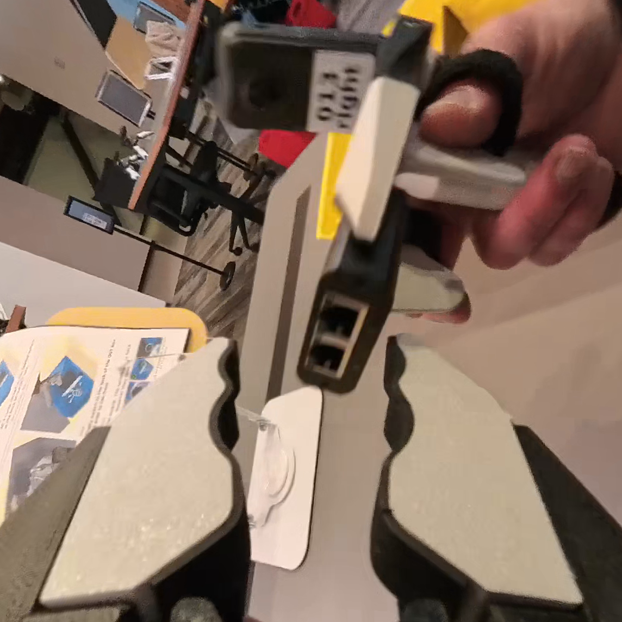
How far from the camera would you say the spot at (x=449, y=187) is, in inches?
7.5

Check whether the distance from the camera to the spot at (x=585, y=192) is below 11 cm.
No.

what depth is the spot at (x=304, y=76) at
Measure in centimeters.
24.1

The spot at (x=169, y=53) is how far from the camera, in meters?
3.984

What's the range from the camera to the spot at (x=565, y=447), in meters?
0.280

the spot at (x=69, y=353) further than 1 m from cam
No.

